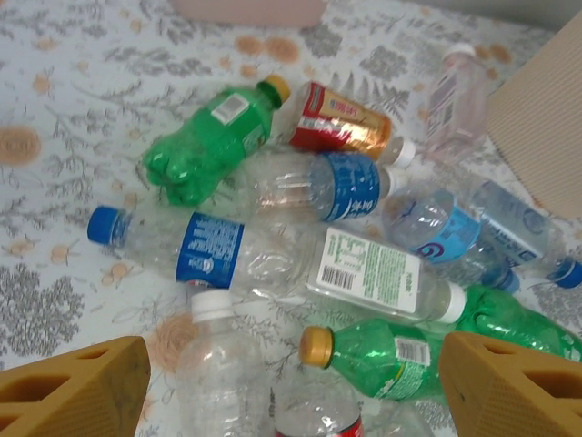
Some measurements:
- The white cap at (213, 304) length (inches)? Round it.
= 1
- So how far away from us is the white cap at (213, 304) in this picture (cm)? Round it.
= 26
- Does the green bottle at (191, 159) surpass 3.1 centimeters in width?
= yes
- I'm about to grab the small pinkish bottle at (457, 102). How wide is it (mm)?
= 69
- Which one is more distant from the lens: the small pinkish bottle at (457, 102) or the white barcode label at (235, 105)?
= small pinkish bottle
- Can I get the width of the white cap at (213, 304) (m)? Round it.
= 0.02
